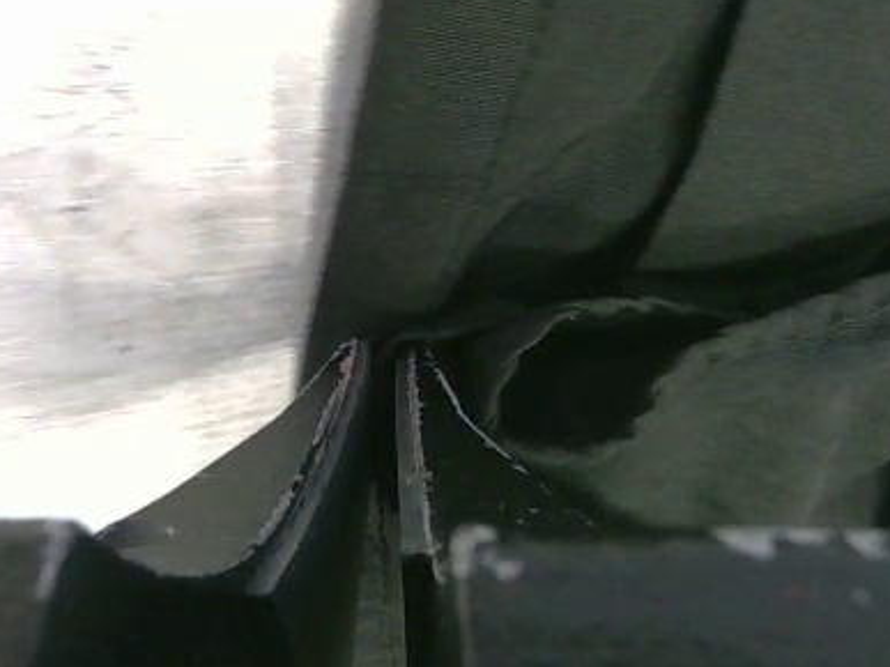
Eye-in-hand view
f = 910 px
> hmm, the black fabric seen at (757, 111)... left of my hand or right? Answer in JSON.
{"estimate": "right"}
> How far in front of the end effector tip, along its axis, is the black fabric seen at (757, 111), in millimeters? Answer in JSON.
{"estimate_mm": 31}
